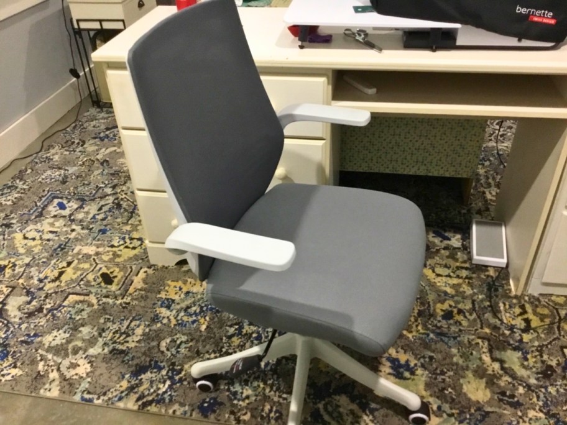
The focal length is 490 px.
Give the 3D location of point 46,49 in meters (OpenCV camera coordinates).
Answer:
(-1.27, -0.88, 2.62)

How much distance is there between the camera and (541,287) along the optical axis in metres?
1.54

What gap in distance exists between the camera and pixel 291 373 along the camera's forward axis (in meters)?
1.35

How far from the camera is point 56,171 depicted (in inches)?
89.7

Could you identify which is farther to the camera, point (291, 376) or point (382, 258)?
point (291, 376)

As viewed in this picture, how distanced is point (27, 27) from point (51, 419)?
6.58ft

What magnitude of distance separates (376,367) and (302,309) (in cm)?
55

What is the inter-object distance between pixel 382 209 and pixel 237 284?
1.28ft

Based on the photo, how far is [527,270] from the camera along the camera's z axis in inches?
59.2

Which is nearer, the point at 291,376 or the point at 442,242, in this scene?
the point at 291,376

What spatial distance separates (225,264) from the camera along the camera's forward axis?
40.3 inches

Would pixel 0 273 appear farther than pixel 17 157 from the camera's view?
No

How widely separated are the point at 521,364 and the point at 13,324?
1512 millimetres

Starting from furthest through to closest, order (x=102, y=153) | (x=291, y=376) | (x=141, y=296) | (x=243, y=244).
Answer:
(x=102, y=153), (x=141, y=296), (x=291, y=376), (x=243, y=244)

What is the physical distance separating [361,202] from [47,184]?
1619 millimetres

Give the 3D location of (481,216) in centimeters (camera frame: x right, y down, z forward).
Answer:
(77, 2, 190)

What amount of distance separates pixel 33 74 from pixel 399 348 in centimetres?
227

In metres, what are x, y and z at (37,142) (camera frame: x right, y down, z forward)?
(-1.27, -0.36, 2.53)

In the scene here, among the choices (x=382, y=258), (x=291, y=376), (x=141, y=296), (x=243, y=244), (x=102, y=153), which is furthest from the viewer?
(x=102, y=153)

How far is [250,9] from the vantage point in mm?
1649

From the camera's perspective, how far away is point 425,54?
1.25m

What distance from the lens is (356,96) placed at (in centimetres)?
136

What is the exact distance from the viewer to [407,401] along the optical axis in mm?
1189
